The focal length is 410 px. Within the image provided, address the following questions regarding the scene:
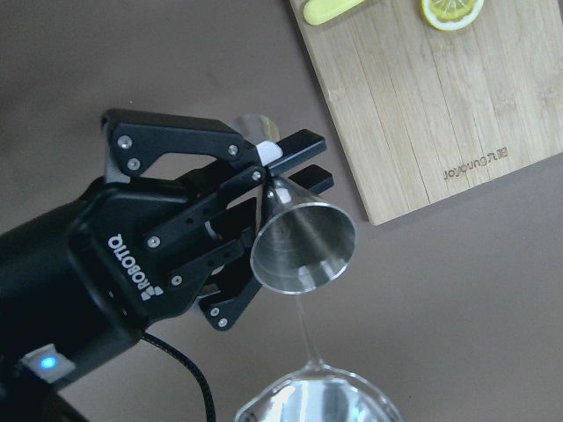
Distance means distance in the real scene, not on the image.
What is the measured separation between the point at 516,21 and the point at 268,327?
0.41 metres

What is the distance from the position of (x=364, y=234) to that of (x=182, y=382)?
0.917ft

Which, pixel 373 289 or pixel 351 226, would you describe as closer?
pixel 351 226

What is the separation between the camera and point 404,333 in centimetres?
48.5

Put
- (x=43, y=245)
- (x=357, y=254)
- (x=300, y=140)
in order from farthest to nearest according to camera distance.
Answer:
(x=357, y=254), (x=300, y=140), (x=43, y=245)

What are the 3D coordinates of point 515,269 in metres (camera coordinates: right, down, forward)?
(0.271, 0.069, 0.472)

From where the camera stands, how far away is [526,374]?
50.8cm

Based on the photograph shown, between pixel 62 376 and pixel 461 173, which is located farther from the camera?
pixel 461 173

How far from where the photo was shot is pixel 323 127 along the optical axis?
16.58 inches

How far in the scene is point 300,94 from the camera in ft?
1.35

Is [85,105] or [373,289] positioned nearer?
[85,105]

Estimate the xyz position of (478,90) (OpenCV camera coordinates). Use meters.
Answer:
(0.194, -0.118, 0.403)

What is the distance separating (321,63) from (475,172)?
19.5 cm

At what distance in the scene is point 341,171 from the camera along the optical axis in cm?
43.3

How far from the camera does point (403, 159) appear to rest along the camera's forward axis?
416 mm

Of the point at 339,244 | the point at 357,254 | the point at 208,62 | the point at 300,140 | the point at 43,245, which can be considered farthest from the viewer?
the point at 357,254

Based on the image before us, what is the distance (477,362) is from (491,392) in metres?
0.05

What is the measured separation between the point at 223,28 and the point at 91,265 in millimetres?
291

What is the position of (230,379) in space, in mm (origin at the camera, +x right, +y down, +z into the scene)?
(-63, 204, 489)

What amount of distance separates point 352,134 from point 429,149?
82 millimetres

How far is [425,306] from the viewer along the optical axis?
0.48 meters

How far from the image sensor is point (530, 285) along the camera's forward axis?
0.48 metres

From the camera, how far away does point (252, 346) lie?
18.88 inches
